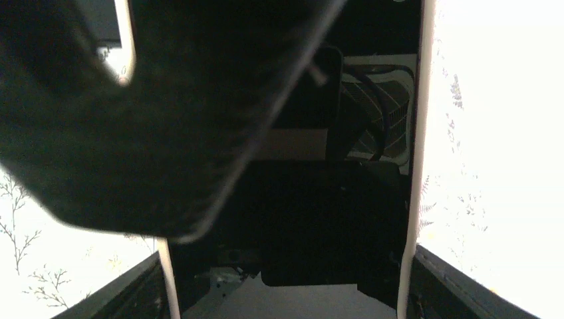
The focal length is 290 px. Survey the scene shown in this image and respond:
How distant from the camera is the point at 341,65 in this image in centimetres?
7.5

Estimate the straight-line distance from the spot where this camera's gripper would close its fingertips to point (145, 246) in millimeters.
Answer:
143

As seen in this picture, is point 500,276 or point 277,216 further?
point 500,276

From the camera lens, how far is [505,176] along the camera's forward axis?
0.405m

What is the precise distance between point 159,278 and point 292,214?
4.4 centimetres

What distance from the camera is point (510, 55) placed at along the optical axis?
1.261 feet

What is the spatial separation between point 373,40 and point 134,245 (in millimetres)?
195

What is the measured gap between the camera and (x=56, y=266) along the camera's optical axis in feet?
0.565

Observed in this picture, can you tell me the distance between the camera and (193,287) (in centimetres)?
8.8

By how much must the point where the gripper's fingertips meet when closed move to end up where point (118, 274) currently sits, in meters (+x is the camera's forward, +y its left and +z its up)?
(0.092, 0.111, -0.040)

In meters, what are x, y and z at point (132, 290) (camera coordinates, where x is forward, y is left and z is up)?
(0.070, 0.038, -0.032)

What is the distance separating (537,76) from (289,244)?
0.449 metres

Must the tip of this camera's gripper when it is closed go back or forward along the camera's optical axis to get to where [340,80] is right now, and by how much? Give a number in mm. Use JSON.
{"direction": "back", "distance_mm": 20}

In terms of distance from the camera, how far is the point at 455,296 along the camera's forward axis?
0.203 feet

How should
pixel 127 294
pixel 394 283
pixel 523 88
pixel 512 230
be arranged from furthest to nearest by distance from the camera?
pixel 512 230
pixel 523 88
pixel 394 283
pixel 127 294

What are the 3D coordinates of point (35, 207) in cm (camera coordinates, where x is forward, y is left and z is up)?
(17.1, 15.0, -2.8)

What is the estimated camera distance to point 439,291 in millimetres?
69

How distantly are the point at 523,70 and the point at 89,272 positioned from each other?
20.44 inches

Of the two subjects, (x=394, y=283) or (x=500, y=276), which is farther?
(x=500, y=276)

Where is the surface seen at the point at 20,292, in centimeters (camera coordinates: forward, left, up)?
(16.3, 15.1, -7.5)

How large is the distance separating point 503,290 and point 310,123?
1.678 ft

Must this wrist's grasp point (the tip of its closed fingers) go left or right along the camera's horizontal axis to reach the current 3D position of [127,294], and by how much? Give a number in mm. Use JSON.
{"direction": "left", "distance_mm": 40}

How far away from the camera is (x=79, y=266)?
178mm

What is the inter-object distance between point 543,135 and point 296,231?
17.27 inches

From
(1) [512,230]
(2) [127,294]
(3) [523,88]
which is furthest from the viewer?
(1) [512,230]

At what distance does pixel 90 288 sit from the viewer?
7.06 inches
